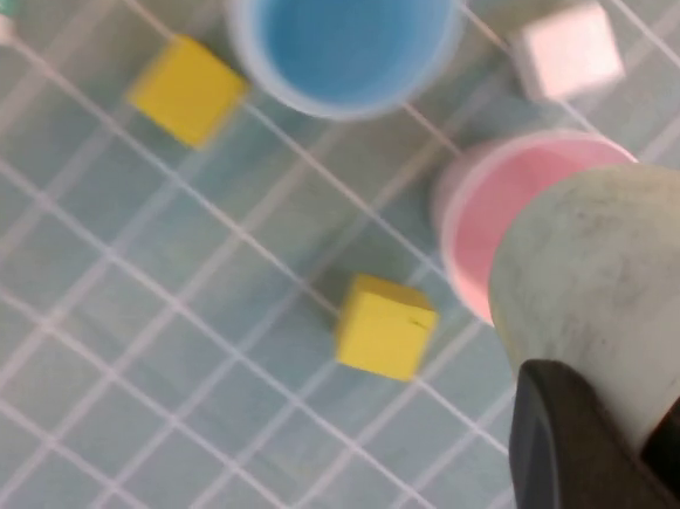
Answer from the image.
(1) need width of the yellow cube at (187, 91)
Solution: It's about 3.6 centimeters across.
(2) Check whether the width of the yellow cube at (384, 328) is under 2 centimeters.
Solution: No.
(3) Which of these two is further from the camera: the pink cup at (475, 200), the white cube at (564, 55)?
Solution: The white cube, I'd say.
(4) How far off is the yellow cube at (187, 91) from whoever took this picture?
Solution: About 29.5 centimeters from the camera.
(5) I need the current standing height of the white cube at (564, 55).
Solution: It stands 3.7 centimeters high.
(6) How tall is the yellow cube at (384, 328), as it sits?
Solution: It's 3.7 centimeters tall.
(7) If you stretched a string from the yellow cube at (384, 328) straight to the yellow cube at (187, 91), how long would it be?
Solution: ~13.2 centimeters
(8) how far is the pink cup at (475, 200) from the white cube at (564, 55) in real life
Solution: approx 9.1 centimeters
